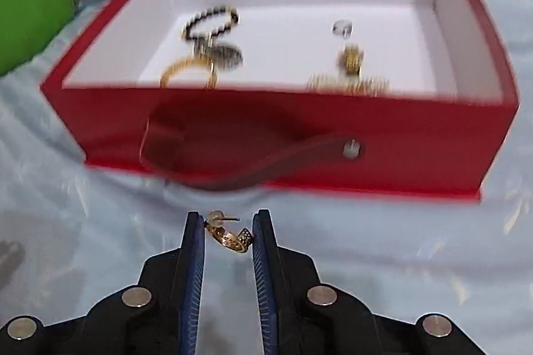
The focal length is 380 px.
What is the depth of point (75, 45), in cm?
30.1
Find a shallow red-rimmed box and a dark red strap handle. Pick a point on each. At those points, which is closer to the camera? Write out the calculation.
Shallow red-rimmed box: pixel (424, 32), depth ~ 34.0 cm
Dark red strap handle: pixel (242, 153), depth ~ 24.3 cm
Comparison: 24.3 < 34.0
Closer: dark red strap handle
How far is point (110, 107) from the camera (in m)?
0.25
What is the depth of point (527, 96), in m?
0.27
